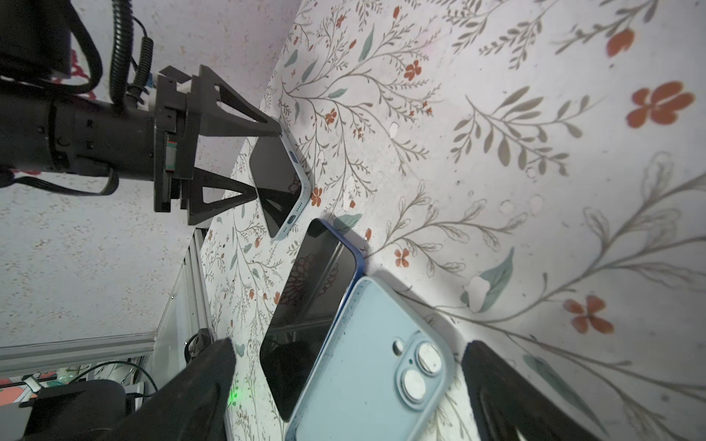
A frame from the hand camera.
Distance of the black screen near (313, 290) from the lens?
0.201 m
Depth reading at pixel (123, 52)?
0.172 m
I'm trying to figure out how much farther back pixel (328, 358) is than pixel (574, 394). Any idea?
0.091 m
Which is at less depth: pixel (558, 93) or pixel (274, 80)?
pixel (558, 93)
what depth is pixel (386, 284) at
0.162 m
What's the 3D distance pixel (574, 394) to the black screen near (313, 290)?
0.158 m
